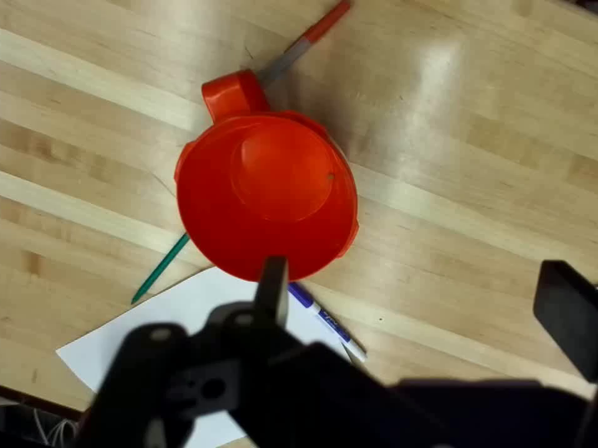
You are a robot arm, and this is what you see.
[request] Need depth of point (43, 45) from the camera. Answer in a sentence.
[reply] That's 40.0 cm.
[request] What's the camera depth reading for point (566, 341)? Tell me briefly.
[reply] Depth: 13.5 cm.
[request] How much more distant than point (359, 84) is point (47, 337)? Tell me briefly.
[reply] 14.0 cm more distance.
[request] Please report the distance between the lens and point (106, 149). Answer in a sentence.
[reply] I'd estimate 43.1 cm.
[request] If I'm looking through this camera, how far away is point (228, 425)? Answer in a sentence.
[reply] It's roughly 54.1 cm from the lens.
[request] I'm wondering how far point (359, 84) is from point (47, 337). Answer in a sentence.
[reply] They're about 42.5 cm apart.
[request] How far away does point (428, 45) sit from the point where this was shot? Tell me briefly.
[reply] Somewhere near 35.7 cm.
